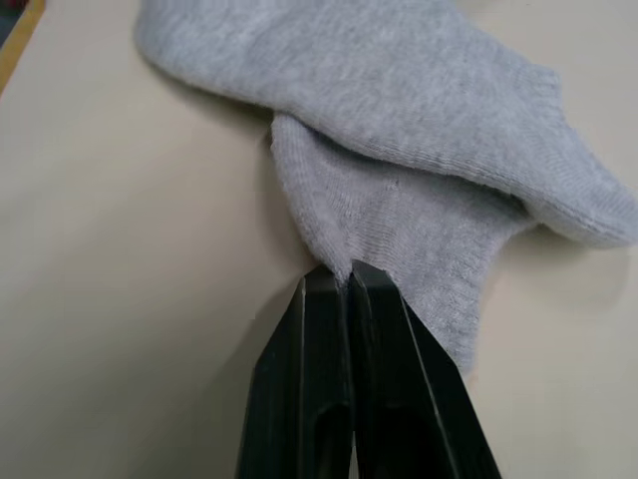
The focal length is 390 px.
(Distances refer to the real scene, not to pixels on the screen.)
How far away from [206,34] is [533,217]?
11.0 cm

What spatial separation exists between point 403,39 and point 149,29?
3.16 inches

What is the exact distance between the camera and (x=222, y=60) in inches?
4.54

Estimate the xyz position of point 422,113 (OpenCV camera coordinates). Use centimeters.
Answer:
(2.8, -3.4, 10.9)

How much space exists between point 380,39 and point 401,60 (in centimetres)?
1.0

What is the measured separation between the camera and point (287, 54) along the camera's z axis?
0.379ft

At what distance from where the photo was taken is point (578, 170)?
11.4 cm

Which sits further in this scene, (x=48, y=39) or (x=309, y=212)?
(x=48, y=39)

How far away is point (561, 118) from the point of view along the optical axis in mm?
129

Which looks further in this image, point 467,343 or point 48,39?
point 48,39

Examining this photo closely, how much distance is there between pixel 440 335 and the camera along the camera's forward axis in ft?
0.302

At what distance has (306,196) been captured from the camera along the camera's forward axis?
9.5 centimetres

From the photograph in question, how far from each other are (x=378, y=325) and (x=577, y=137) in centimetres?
10.4

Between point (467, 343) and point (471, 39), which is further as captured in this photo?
point (471, 39)

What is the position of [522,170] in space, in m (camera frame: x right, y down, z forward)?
(0.053, -0.017, 0.103)

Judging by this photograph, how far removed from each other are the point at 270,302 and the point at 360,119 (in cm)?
5.4

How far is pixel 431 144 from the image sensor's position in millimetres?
103

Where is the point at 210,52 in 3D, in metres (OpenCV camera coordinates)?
(-0.033, -0.055, 0.116)

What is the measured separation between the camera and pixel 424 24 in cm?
12.8

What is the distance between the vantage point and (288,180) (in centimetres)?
9.7

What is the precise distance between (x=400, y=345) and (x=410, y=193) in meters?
0.052
